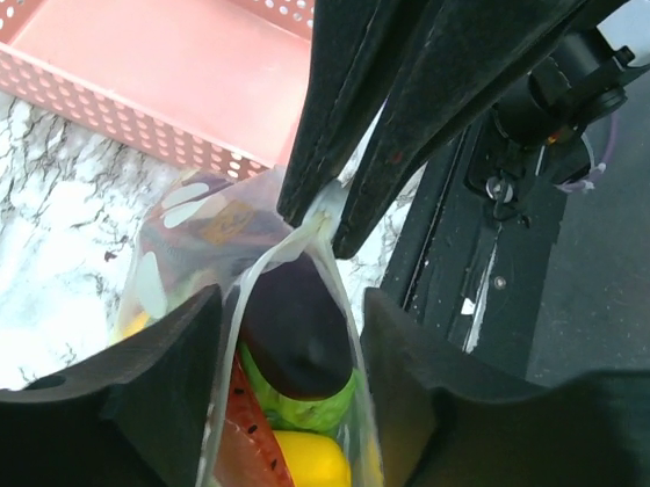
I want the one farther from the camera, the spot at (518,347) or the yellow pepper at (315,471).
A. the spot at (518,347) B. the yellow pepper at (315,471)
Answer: A. the spot at (518,347)
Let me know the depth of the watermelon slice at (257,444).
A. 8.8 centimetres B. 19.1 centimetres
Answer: B. 19.1 centimetres
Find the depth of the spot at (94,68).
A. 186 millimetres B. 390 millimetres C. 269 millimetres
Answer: B. 390 millimetres
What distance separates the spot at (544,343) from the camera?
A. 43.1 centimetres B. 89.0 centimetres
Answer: A. 43.1 centimetres
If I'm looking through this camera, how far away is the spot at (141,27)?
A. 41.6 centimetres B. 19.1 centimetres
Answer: A. 41.6 centimetres
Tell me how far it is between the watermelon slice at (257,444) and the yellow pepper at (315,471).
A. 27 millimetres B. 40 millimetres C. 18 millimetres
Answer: B. 40 millimetres
